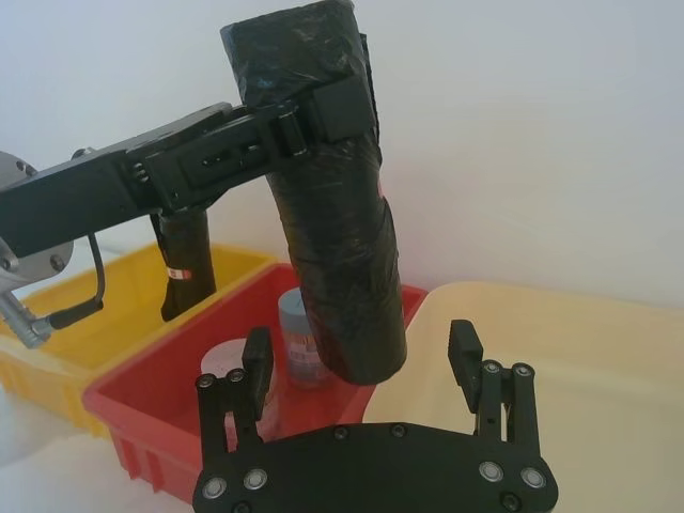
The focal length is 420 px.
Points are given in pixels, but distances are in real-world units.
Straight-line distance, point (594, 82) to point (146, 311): 19.7 inches.
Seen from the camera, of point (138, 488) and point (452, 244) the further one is point (452, 244).
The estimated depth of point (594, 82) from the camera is 12.0 inches.
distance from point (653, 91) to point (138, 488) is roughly 17.9 inches
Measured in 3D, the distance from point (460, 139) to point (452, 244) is 4.0 inches.
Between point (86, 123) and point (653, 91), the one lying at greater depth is point (86, 123).
